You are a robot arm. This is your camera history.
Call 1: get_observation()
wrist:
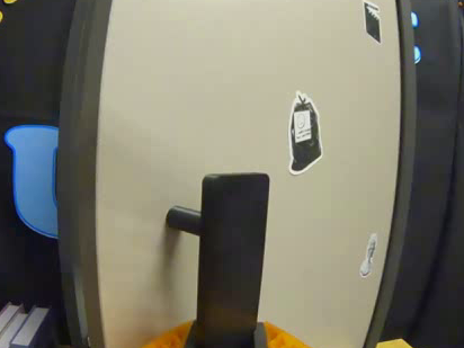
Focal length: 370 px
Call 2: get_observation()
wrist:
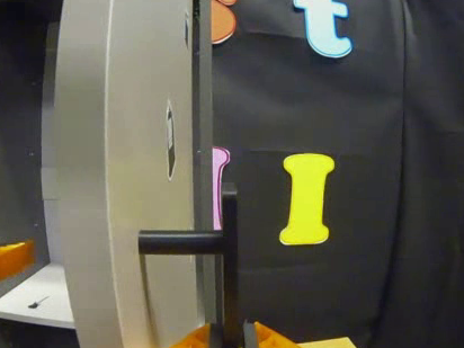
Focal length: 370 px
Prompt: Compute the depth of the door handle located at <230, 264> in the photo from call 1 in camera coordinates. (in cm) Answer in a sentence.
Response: The range from the camera to the door handle located at <230, 264> in the photo from call 1 is 12.1 centimeters.

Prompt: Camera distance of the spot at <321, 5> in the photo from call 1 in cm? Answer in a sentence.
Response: The image puts the spot at <321, 5> in the photo from call 1 at a depth of 23.5 centimeters.

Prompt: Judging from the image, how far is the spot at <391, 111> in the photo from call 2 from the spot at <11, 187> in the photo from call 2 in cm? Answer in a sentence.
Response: Taking depth into account, the spot at <391, 111> in the photo from call 2 and the spot at <11, 187> in the photo from call 2 are 105.6 centimeters apart.

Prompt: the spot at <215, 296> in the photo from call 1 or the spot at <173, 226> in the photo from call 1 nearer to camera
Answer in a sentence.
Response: Of the spot at <173, 226> in the photo from call 1 and the spot at <215, 296> in the photo from call 1, the one nearer the lens is the spot at <215, 296> in the photo from call 1.

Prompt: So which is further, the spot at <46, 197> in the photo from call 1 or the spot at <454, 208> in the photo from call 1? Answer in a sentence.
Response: In terms of distance to the camera, between the spot at <46, 197> in the photo from call 1 and the spot at <454, 208> in the photo from call 1 the larger belongs to the spot at <454, 208> in the photo from call 1.

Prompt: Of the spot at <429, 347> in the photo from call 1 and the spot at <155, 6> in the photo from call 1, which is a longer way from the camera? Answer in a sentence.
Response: For the spot at <429, 347> in the photo from call 1 versus the spot at <155, 6> in the photo from call 1, the deeper object is the spot at <429, 347> in the photo from call 1.

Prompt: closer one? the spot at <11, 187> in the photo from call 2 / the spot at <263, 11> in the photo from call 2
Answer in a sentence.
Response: Measured from the camera, the closer of the spot at <11, 187> in the photo from call 2 and the spot at <263, 11> in the photo from call 2 is the spot at <11, 187> in the photo from call 2.

